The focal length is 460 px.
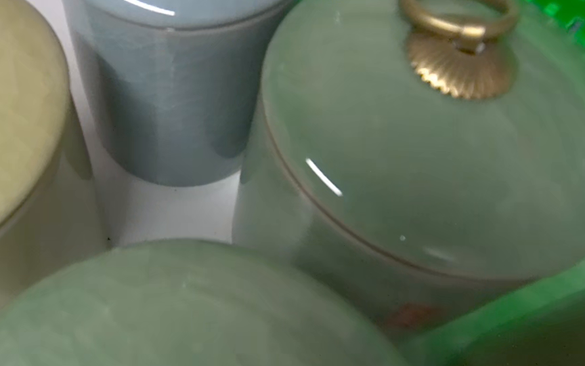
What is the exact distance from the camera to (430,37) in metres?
0.107

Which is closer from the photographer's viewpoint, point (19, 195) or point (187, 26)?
point (19, 195)

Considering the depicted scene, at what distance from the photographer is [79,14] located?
0.119 metres

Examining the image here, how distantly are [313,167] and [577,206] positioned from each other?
0.048 m

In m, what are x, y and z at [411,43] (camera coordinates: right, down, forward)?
(0.023, -0.027, 0.107)

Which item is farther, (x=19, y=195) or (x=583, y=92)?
(x=583, y=92)

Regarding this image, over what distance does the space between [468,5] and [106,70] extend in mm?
94

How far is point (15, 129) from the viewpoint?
0.082 meters

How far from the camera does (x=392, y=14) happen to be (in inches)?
4.37

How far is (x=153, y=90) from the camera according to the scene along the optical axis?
0.133 meters

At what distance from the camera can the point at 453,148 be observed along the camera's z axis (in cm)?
10.0

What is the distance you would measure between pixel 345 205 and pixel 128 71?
0.075 metres

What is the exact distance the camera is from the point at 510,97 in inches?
4.16

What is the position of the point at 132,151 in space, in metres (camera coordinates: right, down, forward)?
(-0.060, -0.011, 0.162)

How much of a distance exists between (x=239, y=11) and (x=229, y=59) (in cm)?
1.6

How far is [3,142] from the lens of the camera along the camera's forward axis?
8.0 centimetres

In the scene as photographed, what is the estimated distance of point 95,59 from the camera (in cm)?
13.1

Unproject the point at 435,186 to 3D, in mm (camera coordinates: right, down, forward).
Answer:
(25, 1, 98)

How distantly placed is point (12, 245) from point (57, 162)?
19 millimetres

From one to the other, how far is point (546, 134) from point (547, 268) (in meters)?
0.024
